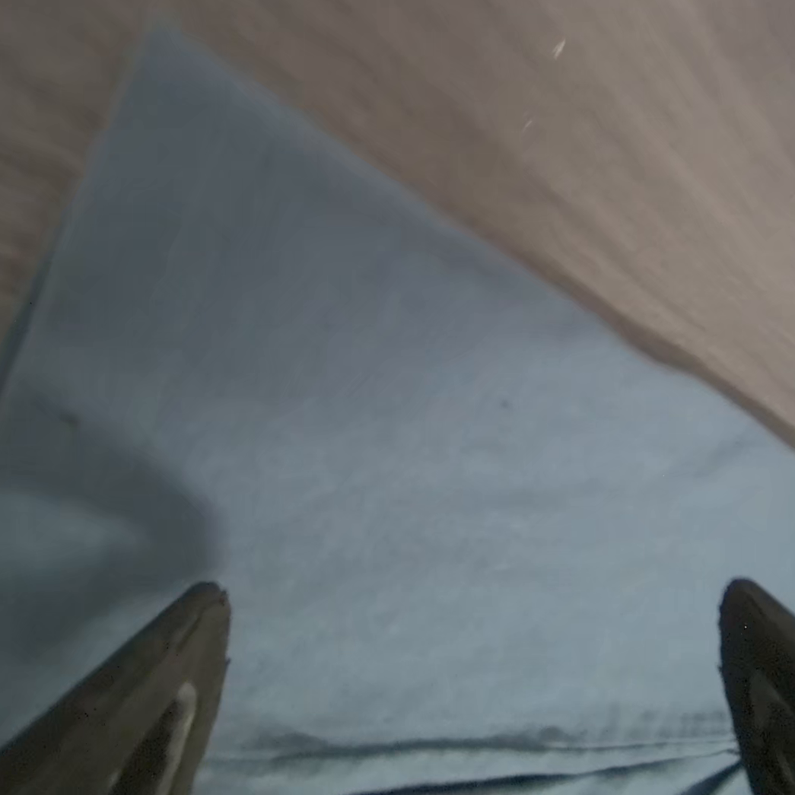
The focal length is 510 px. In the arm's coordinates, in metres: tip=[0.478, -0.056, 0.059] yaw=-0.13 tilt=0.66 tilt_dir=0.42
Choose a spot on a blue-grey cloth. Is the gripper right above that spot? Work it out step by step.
Blue-grey cloth: pixel (300, 404)
Spot straight below the gripper: (373, 525)
Offset right in the image ≈ -0.016 m
Offset up in the image ≈ 0.032 m
Image right, in the arm's axes = (cos(yaw), sin(yaw)) = (cos(-0.13), sin(-0.13)) = (0.992, -0.130)
Image up, in the arm's axes = (-sin(yaw), cos(yaw)) = (0.130, 0.992)
Move = offset right · image right + offset up · image up = -0.016 · (0.992, -0.130) + 0.032 · (0.130, 0.992) = (-0.012, 0.034) m
Goal = tip + move = (0.478, -0.056) + (-0.012, 0.034) = (0.466, -0.022) m
Length of the move = √((-0.012)² + 0.034²) = 0.036 m
Lined up (within 0.02 m)? 0.036 ≥ 0.02, so no
